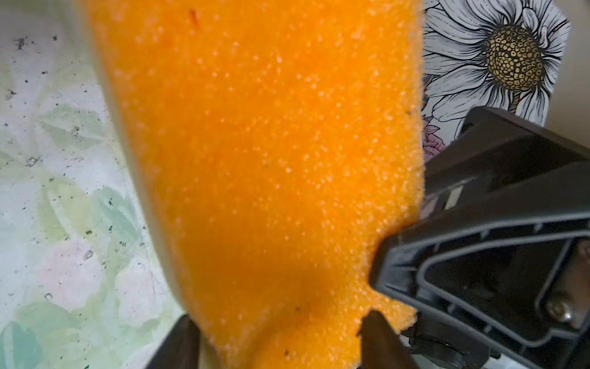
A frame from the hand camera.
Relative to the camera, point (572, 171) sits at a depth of 12.0cm.
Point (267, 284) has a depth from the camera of 9.3cm.
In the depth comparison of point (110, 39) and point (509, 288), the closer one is point (110, 39).
